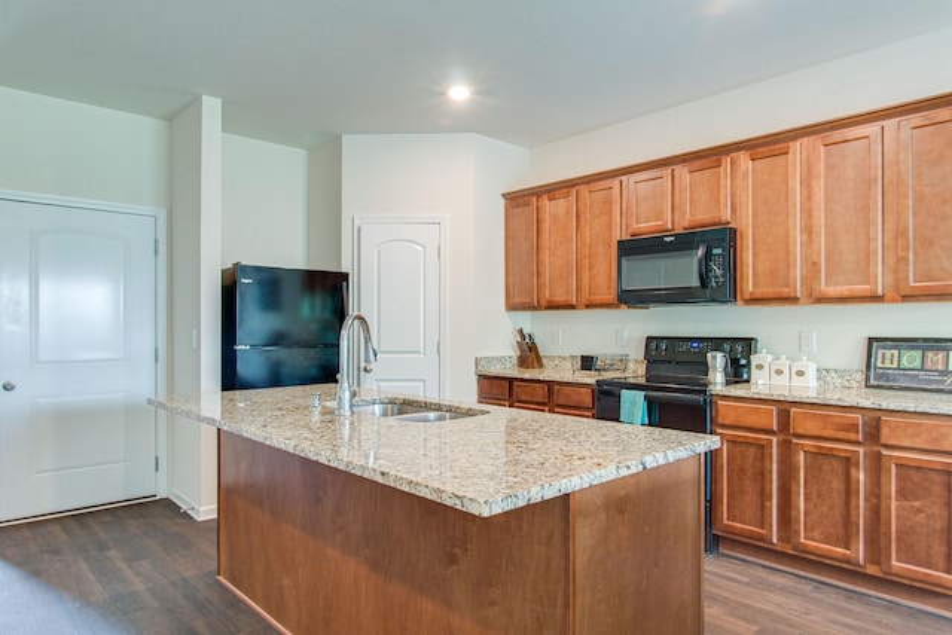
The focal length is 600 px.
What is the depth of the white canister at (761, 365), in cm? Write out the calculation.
Opposite edges: (762, 349), (762, 385)
Actual size ≈ 19.8 cm
Size in the image = 385 − 349 = 36 px
Depth = focal length × actual size / size in the image = 600 × 19.8 / 36 = 330.0 cm
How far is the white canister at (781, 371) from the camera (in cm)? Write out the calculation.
Opposite edges: (782, 355), (782, 386)
Actual size ≈ 16.8 cm
Size in the image = 386 − 355 = 31 px
Depth = focal length × actual size / size in the image = 600 × 16.8 / 31 = 325.2 cm
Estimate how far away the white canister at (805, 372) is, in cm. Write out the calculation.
Opposite edges: (803, 357), (803, 387)
Actual size ≈ 16.0 cm
Size in the image = 387 − 357 = 30 px
Depth = focal length × actual size / size in the image = 600 × 16.0 / 30 = 320.0 cm
